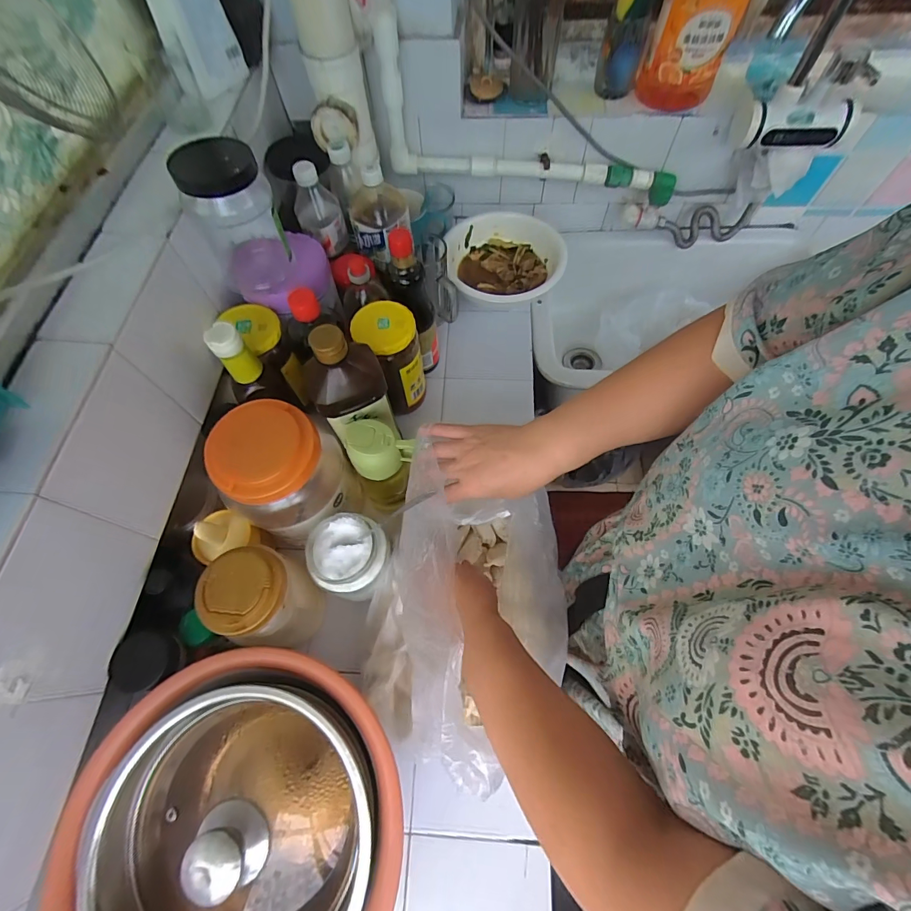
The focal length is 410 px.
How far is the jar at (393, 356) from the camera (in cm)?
59.6
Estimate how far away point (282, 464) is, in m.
0.460
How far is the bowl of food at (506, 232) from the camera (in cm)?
74.7
